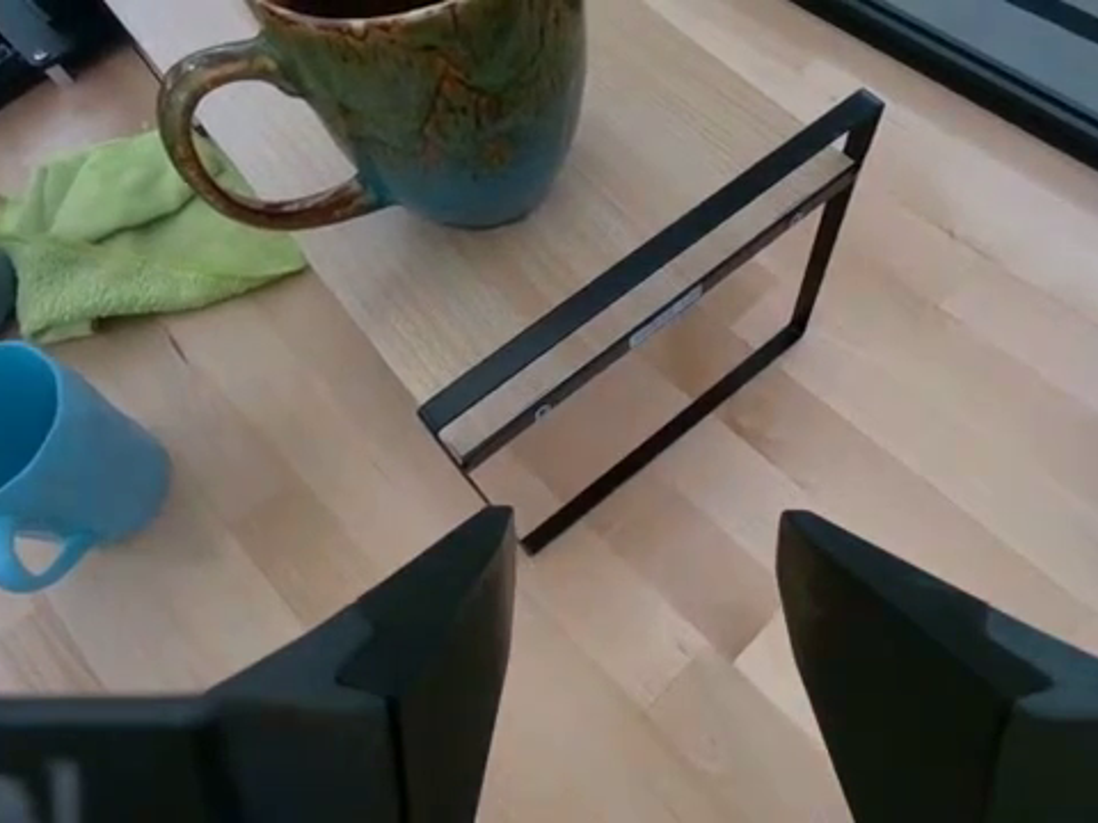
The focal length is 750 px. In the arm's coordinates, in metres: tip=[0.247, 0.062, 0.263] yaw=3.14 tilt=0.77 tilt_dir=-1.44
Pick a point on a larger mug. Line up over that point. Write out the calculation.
Larger mug: at (440, 83)
Where the gripper would land: (689, 672)
Error right in the picture ≈ -0.058 m
Error up in the picture ≈ 0.139 m
Picture right, in the arm's axes = (cos(yaw), sin(yaw)) = (cos(3.14), sin(3.14)) = (-1.000, 0.002)
Picture up, in the arm's axes = (-sin(yaw), cos(yaw)) = (-0.002, -1.000)
Move = error right · picture right + error up · picture up = -0.058 · (-1.000, 0.002) + 0.139 · (-0.002, -1.000) = (0.058, -0.139) m
Goal = tip + move = (0.247, 0.062) + (0.058, -0.139) = (0.305, -0.077) m
Distance to move = √(0.058² + (-0.139)²) = 0.151 m
Lined up before the move (within 0.02 m)? 0.151 ≥ 0.02, so no
